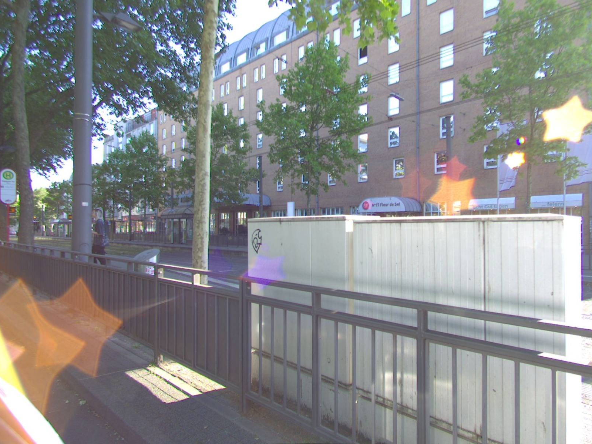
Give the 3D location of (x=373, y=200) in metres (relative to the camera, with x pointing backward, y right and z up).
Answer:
(-30.43, 6.44, 1.75)

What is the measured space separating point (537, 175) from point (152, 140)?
119 feet

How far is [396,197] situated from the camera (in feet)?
95.7

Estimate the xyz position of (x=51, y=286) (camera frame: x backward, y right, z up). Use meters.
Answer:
(-6.65, -4.25, -1.08)

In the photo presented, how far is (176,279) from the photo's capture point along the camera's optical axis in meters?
10.3

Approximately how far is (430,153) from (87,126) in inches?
1100

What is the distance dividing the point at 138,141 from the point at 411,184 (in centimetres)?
2790

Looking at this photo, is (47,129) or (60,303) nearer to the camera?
(60,303)

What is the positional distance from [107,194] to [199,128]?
47.0 meters

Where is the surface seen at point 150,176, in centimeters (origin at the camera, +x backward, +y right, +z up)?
(-3868, -1497, 453)

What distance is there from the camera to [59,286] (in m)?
6.38

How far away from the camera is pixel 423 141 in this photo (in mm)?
30240

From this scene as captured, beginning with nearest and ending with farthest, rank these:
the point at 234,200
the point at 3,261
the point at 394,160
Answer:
the point at 3,261
the point at 234,200
the point at 394,160

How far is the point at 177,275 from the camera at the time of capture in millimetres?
11080

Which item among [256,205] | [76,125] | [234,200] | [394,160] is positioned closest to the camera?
[76,125]

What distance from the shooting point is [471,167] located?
27.3 metres

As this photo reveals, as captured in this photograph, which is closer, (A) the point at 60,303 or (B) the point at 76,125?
(B) the point at 76,125

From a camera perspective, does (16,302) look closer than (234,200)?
Yes

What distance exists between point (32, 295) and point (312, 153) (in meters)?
15.5

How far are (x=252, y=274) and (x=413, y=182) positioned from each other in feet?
71.0

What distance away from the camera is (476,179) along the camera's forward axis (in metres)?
27.1

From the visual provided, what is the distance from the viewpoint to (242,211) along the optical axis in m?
48.4

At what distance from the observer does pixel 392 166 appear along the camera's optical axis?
106ft
